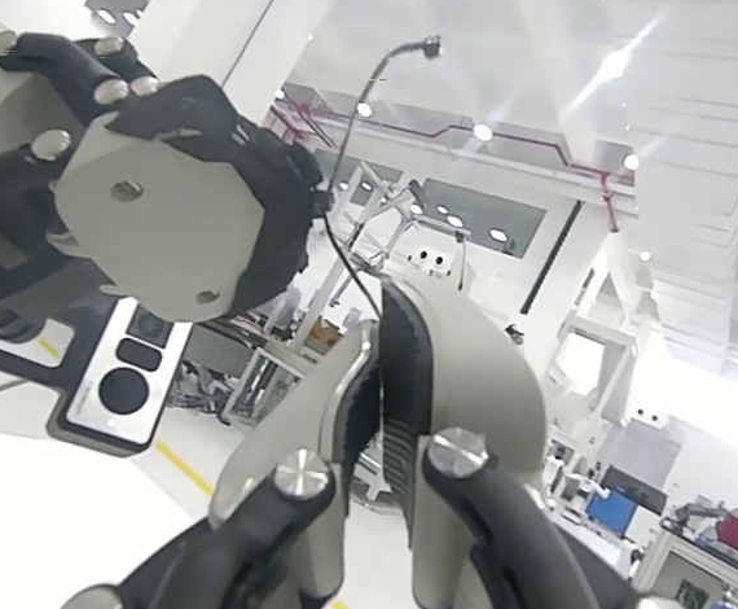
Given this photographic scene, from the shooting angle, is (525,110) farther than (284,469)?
Yes

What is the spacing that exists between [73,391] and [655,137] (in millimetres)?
6454

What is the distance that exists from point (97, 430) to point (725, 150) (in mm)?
6252

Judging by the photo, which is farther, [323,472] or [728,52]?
[728,52]

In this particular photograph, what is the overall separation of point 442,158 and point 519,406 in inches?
347.19

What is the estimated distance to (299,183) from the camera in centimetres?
13.2

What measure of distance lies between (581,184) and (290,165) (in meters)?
8.041

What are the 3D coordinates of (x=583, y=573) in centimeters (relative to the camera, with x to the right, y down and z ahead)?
(2.8, 3.5, 7.4)

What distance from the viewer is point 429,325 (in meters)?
0.104

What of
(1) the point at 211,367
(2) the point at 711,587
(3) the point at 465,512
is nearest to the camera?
(3) the point at 465,512

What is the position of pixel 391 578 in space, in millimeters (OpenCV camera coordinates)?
(121, 1428, 2965)

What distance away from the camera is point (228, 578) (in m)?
0.072

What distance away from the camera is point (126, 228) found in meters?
0.127

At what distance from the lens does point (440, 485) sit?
8.5cm

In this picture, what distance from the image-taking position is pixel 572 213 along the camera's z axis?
8.032m

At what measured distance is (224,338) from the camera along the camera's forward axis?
171.98 inches

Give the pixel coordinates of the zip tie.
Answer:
(377,82)

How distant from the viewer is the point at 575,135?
6458 mm
